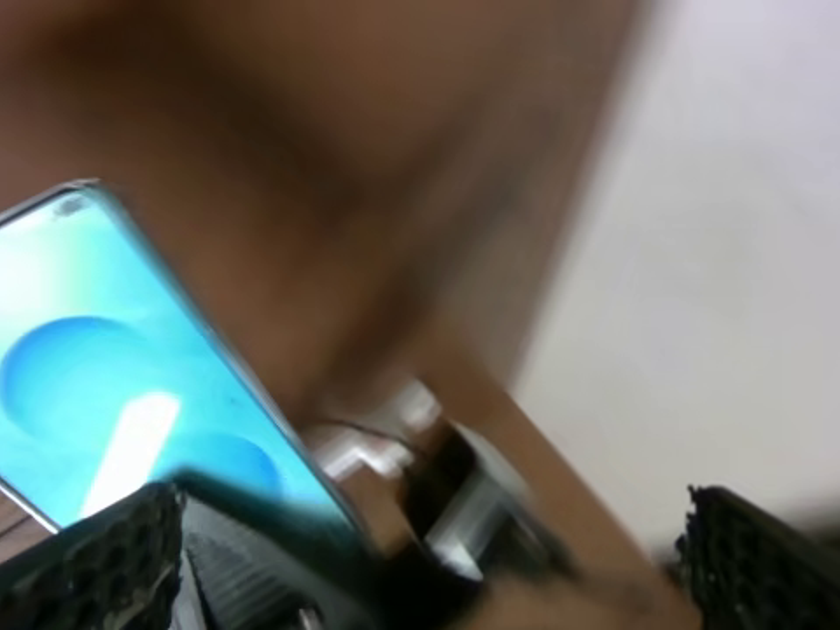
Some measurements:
fingertip move to the phone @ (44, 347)	Left: 97 mm, then up: 2 mm, then forward: 54 mm
